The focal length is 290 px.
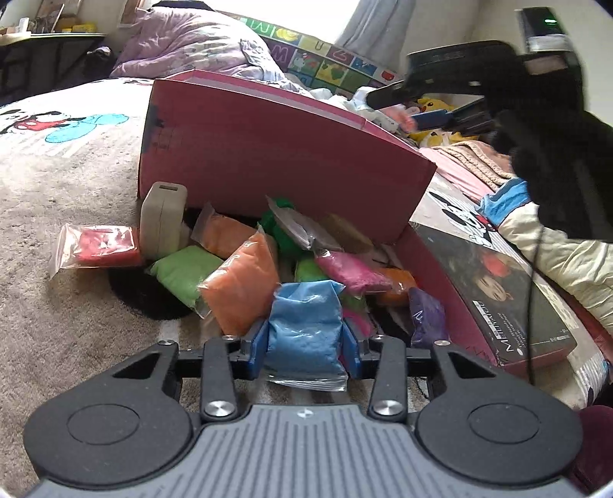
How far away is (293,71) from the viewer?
1448 millimetres

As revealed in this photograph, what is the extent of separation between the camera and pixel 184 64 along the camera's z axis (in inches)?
33.45

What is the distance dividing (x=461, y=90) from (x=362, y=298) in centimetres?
16.8

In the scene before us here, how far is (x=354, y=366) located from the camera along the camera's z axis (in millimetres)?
99

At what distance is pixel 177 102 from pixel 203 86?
23 millimetres

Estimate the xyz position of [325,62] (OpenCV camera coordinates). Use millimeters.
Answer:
(128, -1142, 1418)

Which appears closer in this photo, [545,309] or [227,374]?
[227,374]

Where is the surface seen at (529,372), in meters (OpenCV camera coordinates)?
(0.207, 0.108, 0.184)

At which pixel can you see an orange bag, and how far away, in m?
[240,285], 0.145 m

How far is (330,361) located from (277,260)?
0.090 meters

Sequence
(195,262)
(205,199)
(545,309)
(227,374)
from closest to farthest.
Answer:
(227,374)
(195,262)
(205,199)
(545,309)

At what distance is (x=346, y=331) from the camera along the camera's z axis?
12.6 cm

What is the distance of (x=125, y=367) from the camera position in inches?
2.73

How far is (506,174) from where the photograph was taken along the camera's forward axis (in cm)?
80.6

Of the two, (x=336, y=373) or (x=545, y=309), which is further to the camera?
(x=545, y=309)

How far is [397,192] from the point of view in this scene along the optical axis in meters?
0.269

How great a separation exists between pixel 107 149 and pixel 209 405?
339 mm

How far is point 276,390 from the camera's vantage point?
13.0 cm

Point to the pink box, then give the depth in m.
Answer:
(284, 153), 0.219 m
